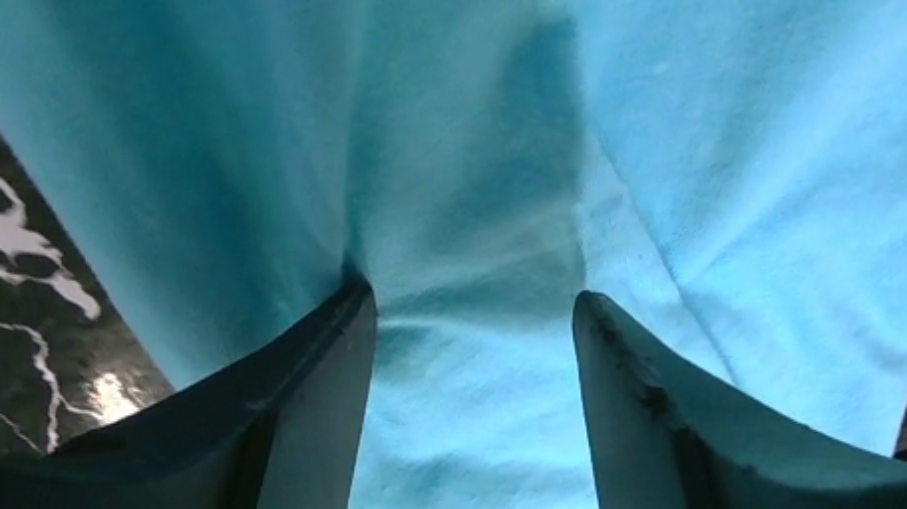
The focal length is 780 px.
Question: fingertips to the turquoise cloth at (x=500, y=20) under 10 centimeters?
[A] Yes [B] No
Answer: [A] Yes

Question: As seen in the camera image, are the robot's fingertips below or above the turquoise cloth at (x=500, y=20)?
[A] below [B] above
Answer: [A] below

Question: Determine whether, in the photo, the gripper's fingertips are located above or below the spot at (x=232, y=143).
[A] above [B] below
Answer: [B] below

